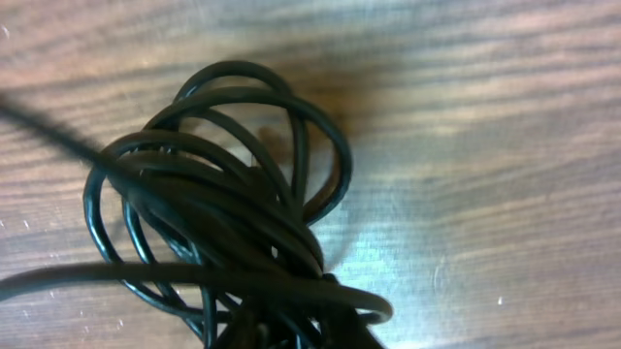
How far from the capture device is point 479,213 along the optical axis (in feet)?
0.44

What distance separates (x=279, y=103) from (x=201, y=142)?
0.03 metres

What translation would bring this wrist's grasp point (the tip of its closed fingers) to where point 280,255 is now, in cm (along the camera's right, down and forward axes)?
(-0.8, -0.9, 0.3)

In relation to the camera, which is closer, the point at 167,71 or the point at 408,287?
the point at 167,71

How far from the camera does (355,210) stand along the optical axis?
0.14 metres

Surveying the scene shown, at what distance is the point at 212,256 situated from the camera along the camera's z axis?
0.10 metres

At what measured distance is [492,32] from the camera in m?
0.11

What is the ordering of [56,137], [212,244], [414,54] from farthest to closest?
[56,137], [414,54], [212,244]

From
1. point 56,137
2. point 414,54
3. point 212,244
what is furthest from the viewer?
point 56,137

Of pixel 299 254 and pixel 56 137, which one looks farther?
pixel 56 137

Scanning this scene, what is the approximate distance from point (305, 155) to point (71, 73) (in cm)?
9.9

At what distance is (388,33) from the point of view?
11.2 cm

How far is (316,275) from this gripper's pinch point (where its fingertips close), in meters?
0.005

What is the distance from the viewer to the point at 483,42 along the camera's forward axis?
11.1 centimetres

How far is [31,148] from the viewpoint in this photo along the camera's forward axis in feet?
0.45

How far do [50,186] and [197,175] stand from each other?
0.09 meters

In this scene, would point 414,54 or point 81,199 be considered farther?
point 81,199

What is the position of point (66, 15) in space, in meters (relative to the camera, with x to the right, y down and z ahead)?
(-0.091, -0.059, 0.117)

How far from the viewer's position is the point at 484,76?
0.378 feet

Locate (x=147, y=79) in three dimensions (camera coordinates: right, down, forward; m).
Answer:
(-0.063, -0.037, 0.124)

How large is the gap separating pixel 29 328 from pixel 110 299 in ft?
0.19

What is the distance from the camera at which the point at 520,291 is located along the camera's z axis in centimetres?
14.8

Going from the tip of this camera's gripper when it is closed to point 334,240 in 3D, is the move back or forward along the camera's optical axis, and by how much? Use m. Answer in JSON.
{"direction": "forward", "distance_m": 0.049}

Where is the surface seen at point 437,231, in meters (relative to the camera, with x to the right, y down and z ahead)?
(0.057, 0.026, 0.139)

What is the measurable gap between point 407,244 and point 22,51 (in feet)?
0.58

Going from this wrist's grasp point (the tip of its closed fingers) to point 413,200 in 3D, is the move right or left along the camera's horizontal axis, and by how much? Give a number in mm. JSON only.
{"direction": "right", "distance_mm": 46}

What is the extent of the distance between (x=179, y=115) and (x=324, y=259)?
0.09 m
